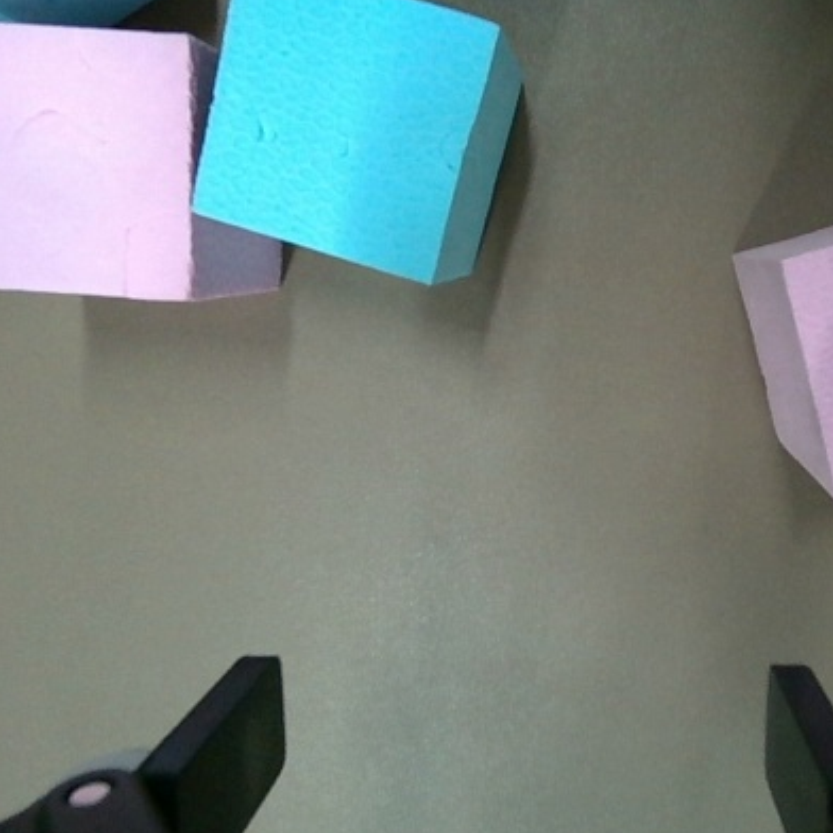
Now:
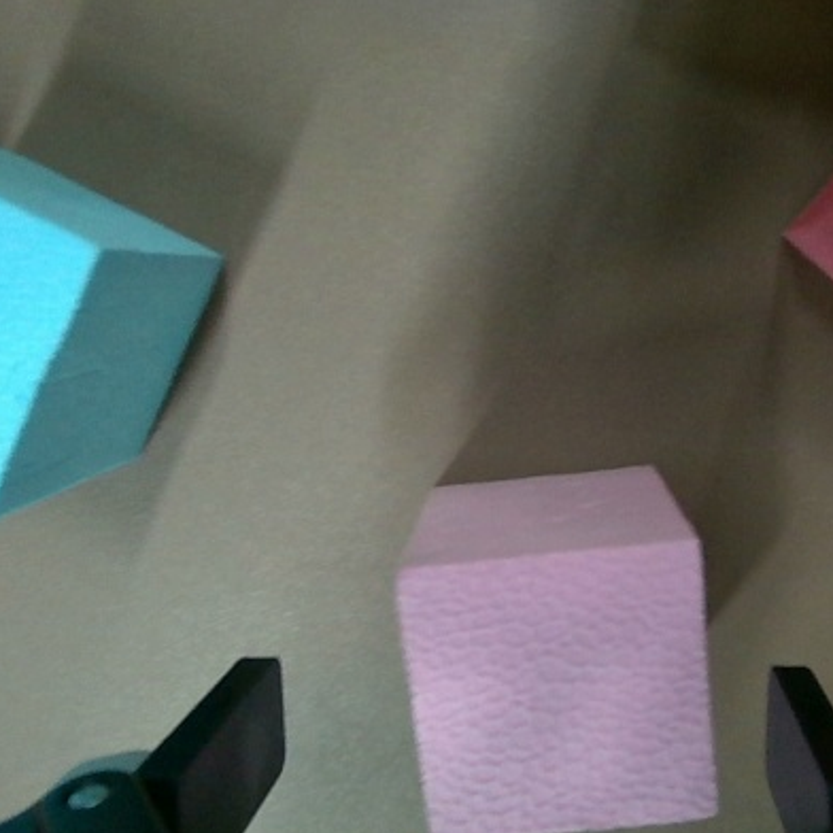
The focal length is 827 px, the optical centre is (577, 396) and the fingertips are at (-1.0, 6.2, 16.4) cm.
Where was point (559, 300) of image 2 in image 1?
[822, 62]
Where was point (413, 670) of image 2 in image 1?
[806, 345]
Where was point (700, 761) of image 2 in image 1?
out of view
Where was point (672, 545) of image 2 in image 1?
out of view
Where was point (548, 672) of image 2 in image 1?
out of view
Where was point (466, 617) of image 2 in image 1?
out of view
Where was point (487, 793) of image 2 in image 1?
out of view
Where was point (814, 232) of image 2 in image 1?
out of view
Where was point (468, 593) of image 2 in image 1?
out of view
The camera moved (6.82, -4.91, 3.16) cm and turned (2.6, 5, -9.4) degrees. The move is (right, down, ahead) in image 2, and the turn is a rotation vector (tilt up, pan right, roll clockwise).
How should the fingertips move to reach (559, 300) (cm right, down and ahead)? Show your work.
Match in image 1: (822, 62)
Lens distortion: small
With the camera's turn undone = (822, 62) rotated by (-2.6, -5, 9.4) degrees = (788, 149)
Parallax in x = 788 - 559 = 229 px
Pixels from centre = 788 - 577 = 211 px
Depth = (focal length · move right - pixels from centre · move ahead) / parallax = (827 · 6.82 - 211 · 3.16) / 229 = (5640.14 - 666.76) / 229 = 4973.38 / 229 = 21.7 cm
Right of the camera = (x - centre x) · depth / focal length = (559 - 577) · 21.7 / 827 = -0.5 cm
Down from the camera = (y - centre y) · depth / focal length = (300 - 396) · 21.7 / 827 = -2.5 cm
Offset = (right, down, depth) - fingertips = (-0.5, -2.5, 21.7) - (-1.0, 6.2, 16.4) = (0.5, -8.7, 5.3) cm
Between the fingers? no
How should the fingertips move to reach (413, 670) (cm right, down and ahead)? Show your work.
Match in image 1: (806, 345)
Lens distortion: small
With the camera's turn undone = (806, 345) rotated by (-2.6, -5, 9.4) degrees = (732, 415)
Parallax in x = 732 - 413 = 319 px
Pixels from centre = 732 - 577 = 155 px
Depth = (focal length · move right - pixels from centre · move ahead) / parallax = (827 · 6.82 - 155 · 3.16) / 319 = (5640.14 - 489.8) / 319 = 5150.34 / 319 = 16.1 cm
Right of the camera = (x - centre x) · depth / focal length = (413 - 577) · 16.1 / 827 = -3.2 cm
Down from the camera = (y - centre y) · depth / focal length = (670 - 396) · 16.1 / 827 = 5.3 cm
Offset = (right, down, depth) - fingertips = (-3.2, 5.3, 16.1) - (-1.0, 6.2, 16.4) = (-2.2, -0.9, -0.3) cm
Between the fingers? maybe
